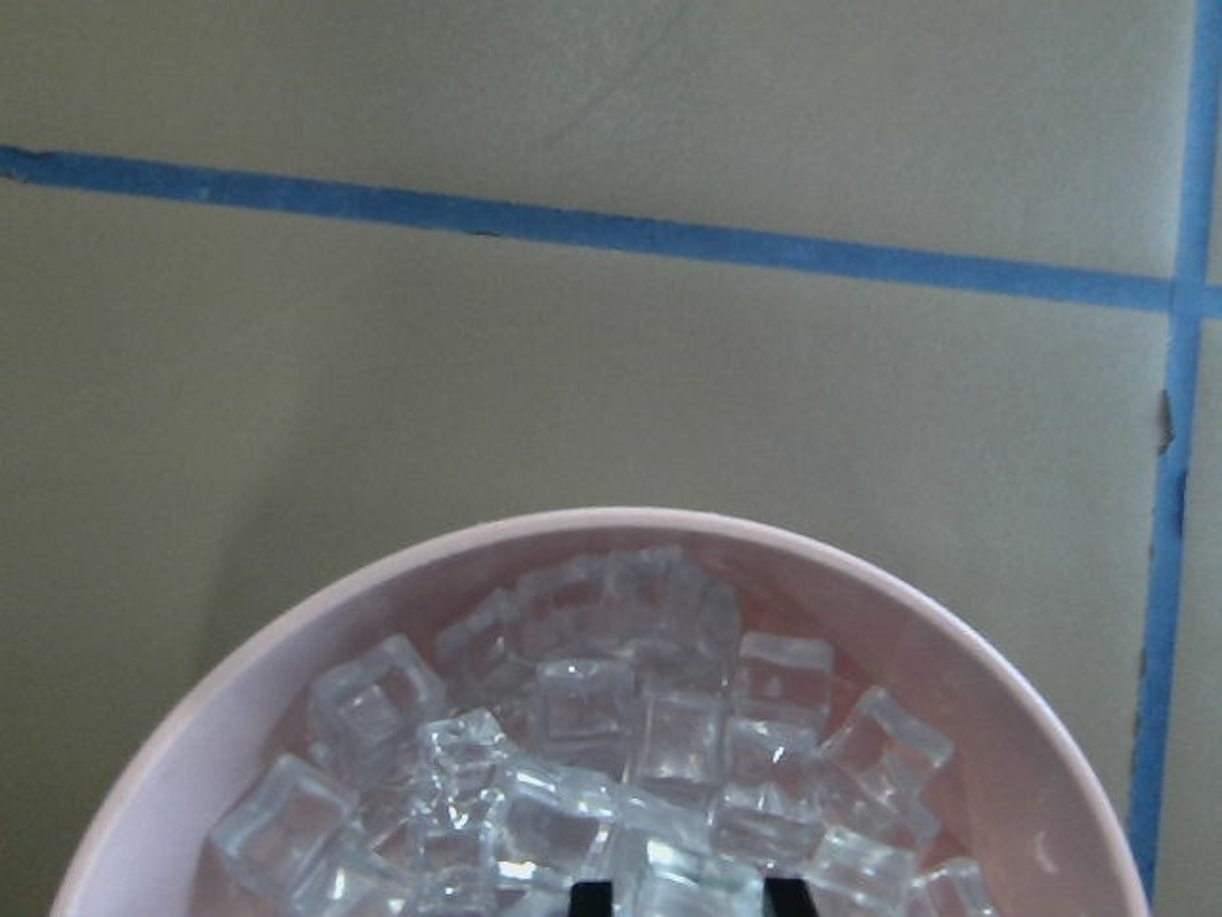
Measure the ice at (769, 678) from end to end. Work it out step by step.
Actual size: about 2.3 cm
Endpoints: (736, 672), (830, 690)
Size in the image = sqrt((830 - 736)^2 + (690 - 672)^2) = 96 px
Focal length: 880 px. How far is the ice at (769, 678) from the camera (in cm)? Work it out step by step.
Distance = focal length * actual size / size in the image = 880 * 2.3 / 96 = 21.1 cm
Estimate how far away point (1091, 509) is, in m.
0.265
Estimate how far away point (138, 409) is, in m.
0.243
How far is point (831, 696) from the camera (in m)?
0.206
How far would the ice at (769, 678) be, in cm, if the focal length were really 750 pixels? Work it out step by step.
Distance = focal length * actual size / size in the image = 750 * 2.3 / 96 = 18.0 cm
